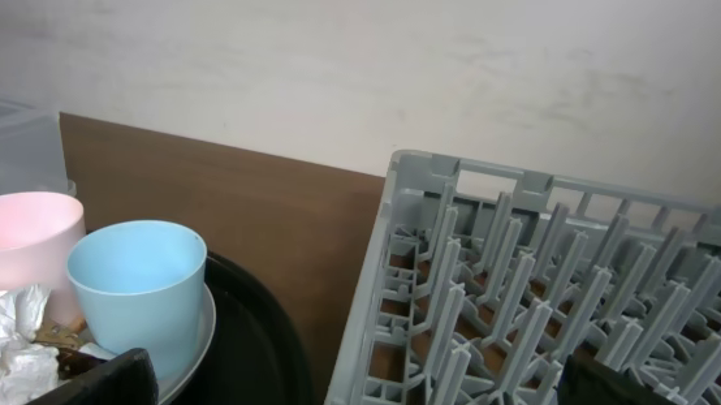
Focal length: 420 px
Which way should the light-blue cup at pixel x=138, y=262 be pushed to move it toward the nearest side edge of the photo, right or left? Format: JSON

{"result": "left"}

Counting the light-blue cup at pixel x=138, y=262 and the pink cup at pixel x=13, y=233, how many lie further right in the image than the pink cup at pixel x=13, y=233: one or none? Format: JSON

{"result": "one"}

Someone who gets it wrong says the pink cup at pixel x=13, y=233 is on which side of the gripper in the camera view, right or left? Format: JSON

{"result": "right"}

